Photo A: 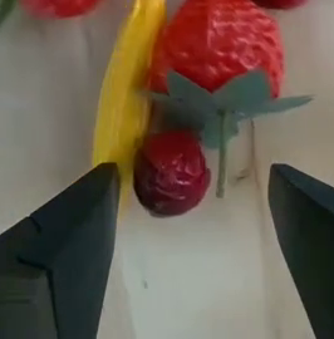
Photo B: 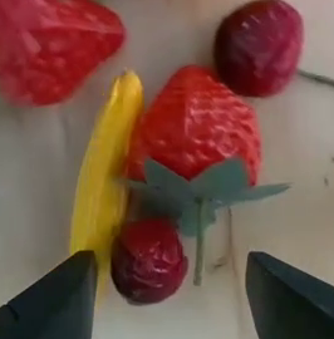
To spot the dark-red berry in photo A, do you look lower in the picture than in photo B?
no
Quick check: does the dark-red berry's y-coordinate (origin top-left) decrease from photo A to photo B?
no
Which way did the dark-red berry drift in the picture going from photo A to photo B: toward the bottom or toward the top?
toward the bottom
